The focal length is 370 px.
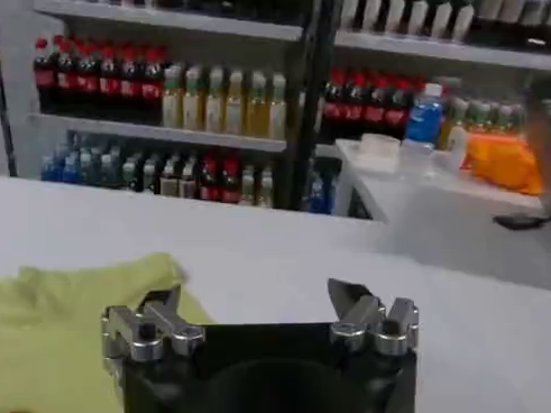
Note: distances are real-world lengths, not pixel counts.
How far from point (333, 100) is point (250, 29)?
1.160 ft

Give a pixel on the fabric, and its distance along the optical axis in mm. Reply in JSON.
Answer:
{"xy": [8, 324], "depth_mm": 297}

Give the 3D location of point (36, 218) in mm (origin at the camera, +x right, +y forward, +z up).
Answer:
(-318, 469, -15)

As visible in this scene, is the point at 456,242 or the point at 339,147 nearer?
the point at 456,242

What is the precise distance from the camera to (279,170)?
1.425 m

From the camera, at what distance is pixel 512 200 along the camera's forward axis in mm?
823

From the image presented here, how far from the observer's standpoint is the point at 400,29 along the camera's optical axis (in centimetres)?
124.4

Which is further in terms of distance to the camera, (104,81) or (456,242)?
(104,81)

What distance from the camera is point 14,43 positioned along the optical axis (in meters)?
1.271

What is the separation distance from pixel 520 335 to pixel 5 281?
524 mm

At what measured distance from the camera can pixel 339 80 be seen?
1273 mm

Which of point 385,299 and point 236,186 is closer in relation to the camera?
point 385,299

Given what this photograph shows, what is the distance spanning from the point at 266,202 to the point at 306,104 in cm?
38.7

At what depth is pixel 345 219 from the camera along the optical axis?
1.987 ft

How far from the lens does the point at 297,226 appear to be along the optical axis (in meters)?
0.558

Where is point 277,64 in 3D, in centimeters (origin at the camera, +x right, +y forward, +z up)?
(0.6, 152.8, 57.7)

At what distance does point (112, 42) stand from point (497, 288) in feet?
5.011

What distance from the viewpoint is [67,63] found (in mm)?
1190
